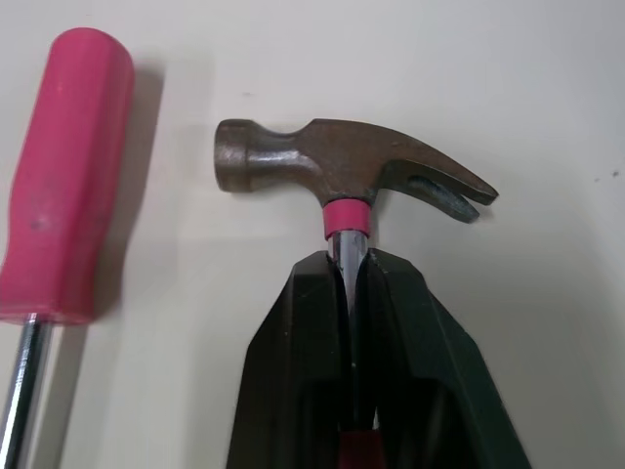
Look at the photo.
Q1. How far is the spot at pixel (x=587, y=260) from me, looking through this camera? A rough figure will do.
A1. Its depth is about 4 inches.

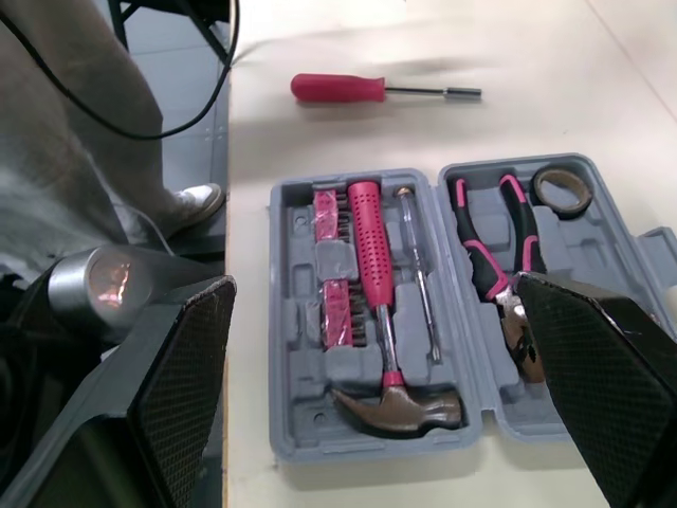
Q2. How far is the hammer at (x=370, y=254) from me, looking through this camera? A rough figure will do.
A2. Its depth is about 11 inches.

